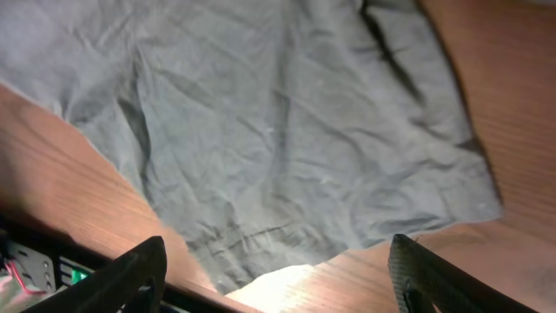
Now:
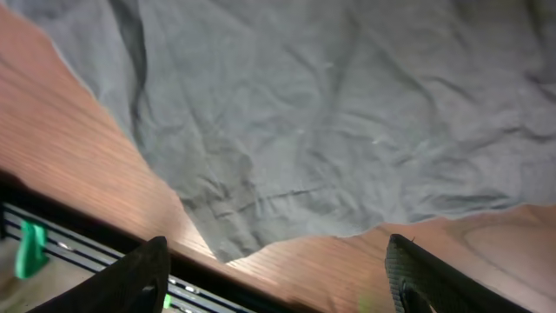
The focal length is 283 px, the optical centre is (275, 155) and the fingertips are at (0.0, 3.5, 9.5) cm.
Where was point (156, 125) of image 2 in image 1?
[161, 185]
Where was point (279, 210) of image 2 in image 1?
[261, 245]
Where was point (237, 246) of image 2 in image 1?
[232, 279]
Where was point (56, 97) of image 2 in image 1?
[92, 171]
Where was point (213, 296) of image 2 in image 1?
out of view
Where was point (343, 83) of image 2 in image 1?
[287, 139]
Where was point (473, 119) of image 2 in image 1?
[393, 156]
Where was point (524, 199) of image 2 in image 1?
[455, 218]
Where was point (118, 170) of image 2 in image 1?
[139, 223]
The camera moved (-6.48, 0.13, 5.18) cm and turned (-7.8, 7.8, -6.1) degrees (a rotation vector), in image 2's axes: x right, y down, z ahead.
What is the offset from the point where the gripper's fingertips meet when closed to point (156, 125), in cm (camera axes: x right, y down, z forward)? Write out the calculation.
Match in image 1: (161, 185)
Lens distortion: small
Without the rotation = (161, 185) rotated by (7.8, -7.8, 6.1) degrees = (113, 132)
Disparity in x = 113 - 156 = -43 px
Pixels from centre = 113 - 275 = -162 px
Depth = (focal length × move right - pixels from centre × move ahead) / disparity = (283 × (-6.48) - (-162) × 5.18) / (-43) = (-1833.84 - (-839.16)) / (-43) = -994.68 / (-43) = 23.1 cm
Right of the camera = (x - centre x) × depth / focal length = (156 - 275) × 23.1 / 283 = -9.7 cm
Down from the camera = (y - centre y) × depth / focal length = (125 - 155) × 23.1 / 283 = -2.4 cm
From the fingertips = (right, down, depth) - fingertips = (-9.7, -2.4, 23.1) - (0.0, 3.5, 9.5) = (-9.7, -5.9, 13.6) cm
Between the fingers? no
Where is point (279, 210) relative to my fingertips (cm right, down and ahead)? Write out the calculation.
Match in image 1: (261, 245)
Lens distortion: small
Without the rotation = (261, 245) rotated by (7.8, -7.8, 6.1) degrees = (216, 201)
Disparity in x = 216 - 279 = -63 px
Pixels from centre = 216 - 275 = -59 px
Depth = (focal length × move right - pixels from centre × move ahead) / disparity = (283 × (-6.48) - (-59) × 5.18) / (-63) = (-1833.84 - (-305.62)) / (-63) = -1528.22 / (-63) = 24.3 cm
Right of the camera = (x - centre x) × depth / focal length = (279 - 275) × 24.3 / 283 = 0.3 cm
Down from the camera = (y - centre y) × depth / focal length = (210 - 155) × 24.3 / 283 = 4.7 cm
From the fingertips = (right, down, depth) - fingertips = (0.3, 4.7, 24.3) - (0.0, 3.5, 9.5) = (0.3, 1.2, 14.8) cm
Between the fingers? no
